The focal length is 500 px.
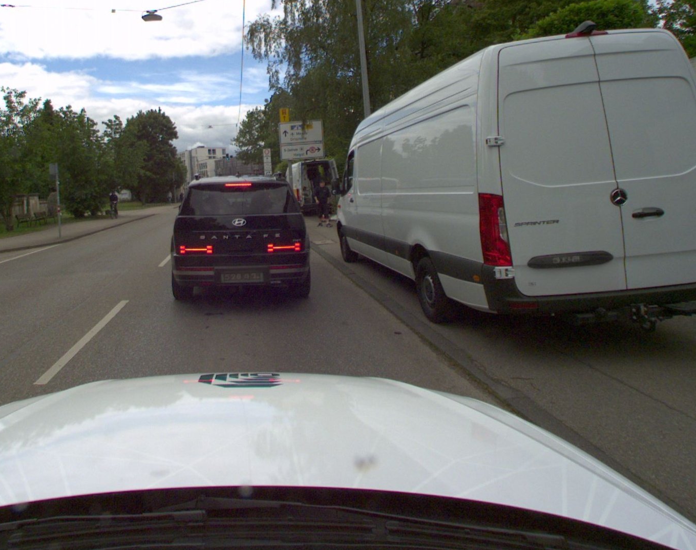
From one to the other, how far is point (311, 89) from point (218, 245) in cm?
1733

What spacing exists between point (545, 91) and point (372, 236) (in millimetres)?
3621

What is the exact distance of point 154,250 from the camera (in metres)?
11.9

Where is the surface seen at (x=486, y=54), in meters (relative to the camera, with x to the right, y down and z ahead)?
(1.12, -1.81, 4.23)

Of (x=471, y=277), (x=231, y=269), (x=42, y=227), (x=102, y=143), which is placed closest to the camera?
(x=471, y=277)

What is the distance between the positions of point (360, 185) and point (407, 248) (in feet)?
7.33

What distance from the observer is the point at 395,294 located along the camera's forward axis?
708cm

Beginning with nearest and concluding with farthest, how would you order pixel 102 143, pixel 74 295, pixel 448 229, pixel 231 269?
1. pixel 448 229
2. pixel 231 269
3. pixel 74 295
4. pixel 102 143

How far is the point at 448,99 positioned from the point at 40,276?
8.05 meters

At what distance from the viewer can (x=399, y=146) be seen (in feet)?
20.2

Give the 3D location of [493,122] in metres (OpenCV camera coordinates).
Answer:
(1.15, -1.24, 4.27)

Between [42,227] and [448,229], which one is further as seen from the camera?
[42,227]

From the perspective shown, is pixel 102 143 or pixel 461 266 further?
pixel 102 143

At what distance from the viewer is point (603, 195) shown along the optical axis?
4399 mm

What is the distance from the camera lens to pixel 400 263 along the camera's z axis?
21.8 ft

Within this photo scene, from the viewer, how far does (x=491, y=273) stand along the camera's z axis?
433 centimetres

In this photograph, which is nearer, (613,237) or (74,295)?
(613,237)

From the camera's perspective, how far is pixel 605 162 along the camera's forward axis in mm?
4393

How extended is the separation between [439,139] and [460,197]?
2.47 feet

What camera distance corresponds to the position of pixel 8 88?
18127mm

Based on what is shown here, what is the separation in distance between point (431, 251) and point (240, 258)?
2223 millimetres

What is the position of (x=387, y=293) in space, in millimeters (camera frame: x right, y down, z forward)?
(467, 218, 7126)

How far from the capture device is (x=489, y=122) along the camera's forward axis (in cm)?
427
